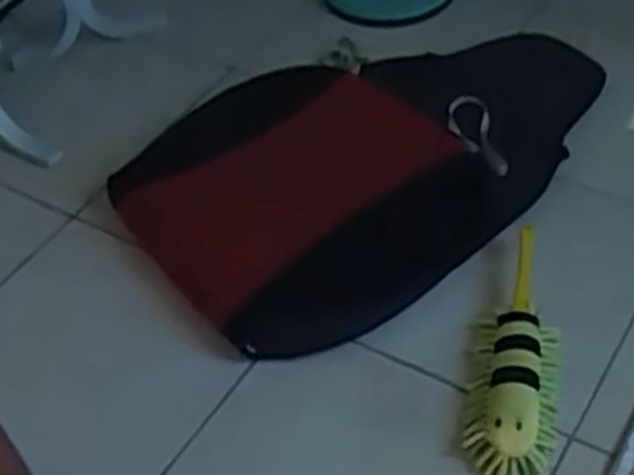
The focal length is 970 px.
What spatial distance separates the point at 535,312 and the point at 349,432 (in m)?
0.27

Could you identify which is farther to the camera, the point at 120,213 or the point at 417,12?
the point at 417,12

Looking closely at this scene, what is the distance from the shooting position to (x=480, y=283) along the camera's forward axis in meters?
1.25

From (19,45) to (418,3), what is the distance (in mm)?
690

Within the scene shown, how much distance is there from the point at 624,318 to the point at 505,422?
10.42 inches

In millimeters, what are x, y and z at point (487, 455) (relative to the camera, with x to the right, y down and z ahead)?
(192, 246, 1073)

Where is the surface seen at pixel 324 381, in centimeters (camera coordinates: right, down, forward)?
(0.9, 17.8, 119.2)

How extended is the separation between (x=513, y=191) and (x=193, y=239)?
1.520ft

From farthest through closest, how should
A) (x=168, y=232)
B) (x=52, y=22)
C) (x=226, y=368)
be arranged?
1. (x=52, y=22)
2. (x=168, y=232)
3. (x=226, y=368)

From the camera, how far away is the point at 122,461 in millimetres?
1159

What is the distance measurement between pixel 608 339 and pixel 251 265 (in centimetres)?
49.4

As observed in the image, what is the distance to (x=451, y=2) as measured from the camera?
5.252ft

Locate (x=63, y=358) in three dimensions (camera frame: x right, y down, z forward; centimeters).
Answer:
(-31.3, 15.0, 122.1)

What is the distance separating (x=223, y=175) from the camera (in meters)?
1.47

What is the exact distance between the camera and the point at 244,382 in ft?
3.93

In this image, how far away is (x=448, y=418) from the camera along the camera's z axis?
1130 millimetres

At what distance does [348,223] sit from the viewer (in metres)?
1.35

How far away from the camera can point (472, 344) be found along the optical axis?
118.5 cm

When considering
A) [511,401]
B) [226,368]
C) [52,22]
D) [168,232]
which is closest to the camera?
[511,401]

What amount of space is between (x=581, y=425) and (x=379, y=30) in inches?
34.76

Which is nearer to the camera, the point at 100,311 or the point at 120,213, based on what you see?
the point at 100,311

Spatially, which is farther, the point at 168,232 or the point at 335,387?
the point at 168,232

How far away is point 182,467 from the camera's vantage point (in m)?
1.15
